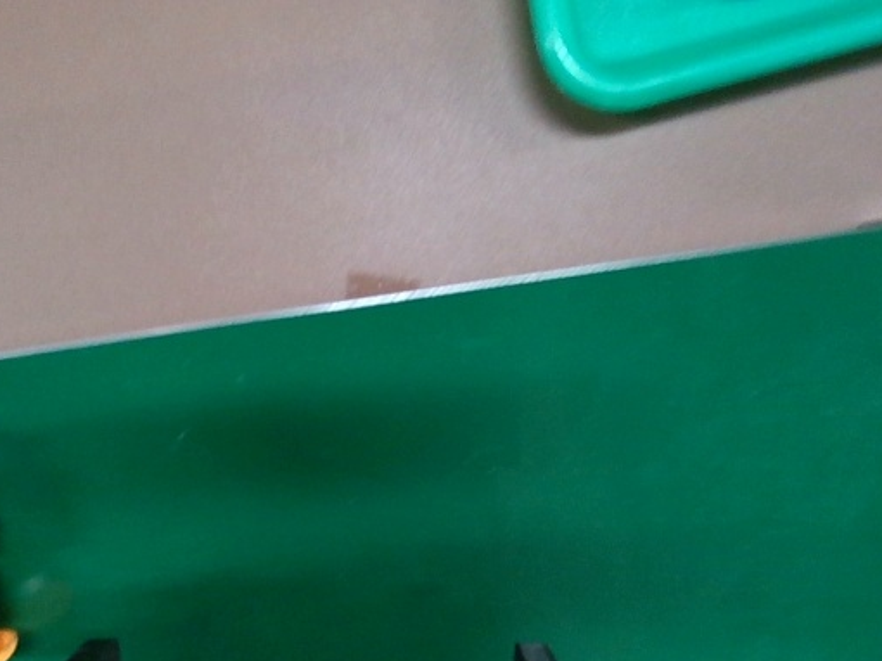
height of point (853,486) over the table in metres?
0.071
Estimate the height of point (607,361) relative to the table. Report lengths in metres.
0.071
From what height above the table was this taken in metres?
0.277
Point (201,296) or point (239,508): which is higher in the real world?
point (239,508)
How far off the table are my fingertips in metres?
0.127
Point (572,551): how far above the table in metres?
0.072
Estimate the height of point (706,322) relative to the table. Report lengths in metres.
0.071
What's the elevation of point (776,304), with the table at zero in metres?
0.071
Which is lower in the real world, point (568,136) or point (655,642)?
point (568,136)
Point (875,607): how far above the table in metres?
0.071
